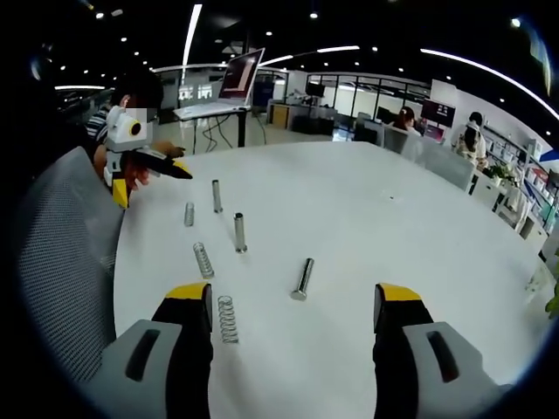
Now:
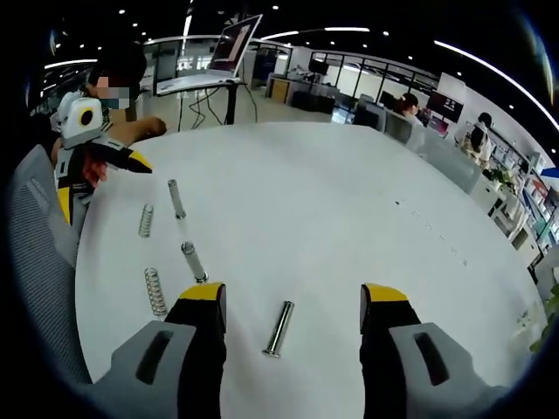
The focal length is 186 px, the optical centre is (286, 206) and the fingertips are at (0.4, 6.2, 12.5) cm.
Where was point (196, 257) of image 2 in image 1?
[242, 226]
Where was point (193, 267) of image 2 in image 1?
[235, 240]
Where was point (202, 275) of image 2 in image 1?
[243, 246]
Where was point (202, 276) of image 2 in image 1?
[242, 247]
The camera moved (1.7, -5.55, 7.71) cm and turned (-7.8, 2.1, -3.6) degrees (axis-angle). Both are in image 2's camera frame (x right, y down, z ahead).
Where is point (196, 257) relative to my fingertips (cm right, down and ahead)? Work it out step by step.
Match in image 1: (242, 226)
Lens distortion: too large to triangulate
Depth by eye ≈ 14.8 cm
Right of the camera ≈ -8.1 cm
Down from the camera ≈ 4.5 cm
From the fingertips = (right, down, depth) - fingertips = (-8.1, 4.5, 14.8) - (0.4, 6.2, 12.5) = (-8.5, -1.7, 2.3) cm
Would the fingertips close on that exact spot? no
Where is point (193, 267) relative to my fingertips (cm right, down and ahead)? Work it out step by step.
Match in image 1: (235, 240)
Lens distortion: too large to triangulate
Depth by eye ≈ 15.0 cm
Right of the camera ≈ -8.7 cm
Down from the camera ≈ 5.7 cm
From the fingertips = (right, down, depth) - fingertips = (-8.7, 5.7, 15.0) - (0.4, 6.2, 12.5) = (-9.1, -0.5, 2.5) cm
Would the fingertips close on that exact spot? no
